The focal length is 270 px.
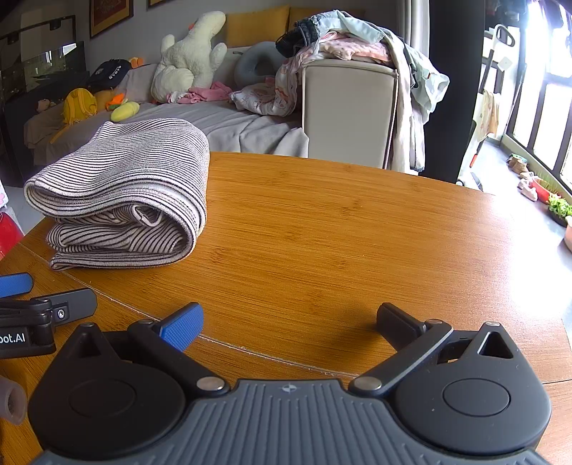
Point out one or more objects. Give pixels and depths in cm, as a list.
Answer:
- beige chair (351, 111): 60.1 cm
- table (249, 347): 13.9 cm

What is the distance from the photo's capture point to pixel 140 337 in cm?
7.4

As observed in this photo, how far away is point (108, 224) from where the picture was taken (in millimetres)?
171

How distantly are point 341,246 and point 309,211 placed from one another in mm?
53

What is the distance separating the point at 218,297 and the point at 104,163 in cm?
15.8

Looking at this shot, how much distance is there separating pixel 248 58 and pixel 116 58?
4.919ft

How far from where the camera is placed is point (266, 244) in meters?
0.206

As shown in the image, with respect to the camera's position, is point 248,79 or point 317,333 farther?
point 248,79

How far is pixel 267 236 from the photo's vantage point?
21.4 cm

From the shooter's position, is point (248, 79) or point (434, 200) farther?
point (248, 79)

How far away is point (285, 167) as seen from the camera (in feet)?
1.039

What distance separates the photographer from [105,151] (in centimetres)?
19.6

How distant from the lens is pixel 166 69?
1.169 metres

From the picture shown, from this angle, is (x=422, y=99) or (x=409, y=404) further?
(x=422, y=99)

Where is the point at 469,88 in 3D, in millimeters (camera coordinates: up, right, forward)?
(655, 767, 794)

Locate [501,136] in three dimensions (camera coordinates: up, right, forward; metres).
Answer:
(1.456, 2.918, 2.576)

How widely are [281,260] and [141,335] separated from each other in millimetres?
127

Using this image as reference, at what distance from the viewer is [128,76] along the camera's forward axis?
1.380m
